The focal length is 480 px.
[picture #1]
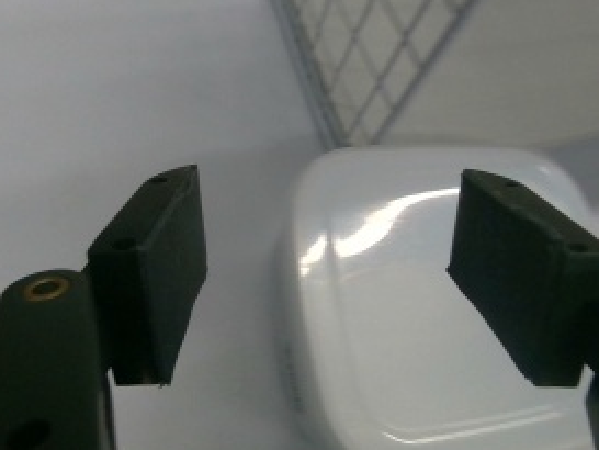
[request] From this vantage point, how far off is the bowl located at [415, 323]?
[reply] approximately 222 millimeters
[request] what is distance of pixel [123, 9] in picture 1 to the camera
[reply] approximately 247 millimeters
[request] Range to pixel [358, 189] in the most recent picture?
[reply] approximately 215 millimeters
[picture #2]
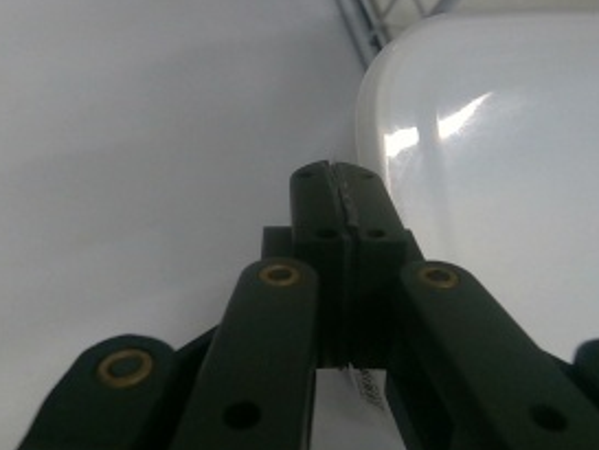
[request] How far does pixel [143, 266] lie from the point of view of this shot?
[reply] approximately 144 millimeters
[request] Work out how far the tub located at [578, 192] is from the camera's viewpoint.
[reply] approximately 176 millimeters
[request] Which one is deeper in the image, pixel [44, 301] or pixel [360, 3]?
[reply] pixel [360, 3]
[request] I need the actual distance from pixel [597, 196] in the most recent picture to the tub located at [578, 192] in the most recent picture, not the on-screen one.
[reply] approximately 9 millimeters
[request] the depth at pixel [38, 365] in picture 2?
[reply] approximately 133 millimeters
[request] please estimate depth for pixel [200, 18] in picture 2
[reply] approximately 163 millimeters
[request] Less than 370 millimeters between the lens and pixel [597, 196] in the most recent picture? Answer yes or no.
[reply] yes
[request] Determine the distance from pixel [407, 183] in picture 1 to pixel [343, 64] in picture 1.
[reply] approximately 80 millimeters
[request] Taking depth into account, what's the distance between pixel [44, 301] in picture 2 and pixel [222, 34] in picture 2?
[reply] approximately 103 millimeters
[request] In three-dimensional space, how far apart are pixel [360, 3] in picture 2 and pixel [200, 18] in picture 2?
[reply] approximately 58 millimeters
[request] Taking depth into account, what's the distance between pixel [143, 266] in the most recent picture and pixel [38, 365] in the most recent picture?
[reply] approximately 39 millimeters
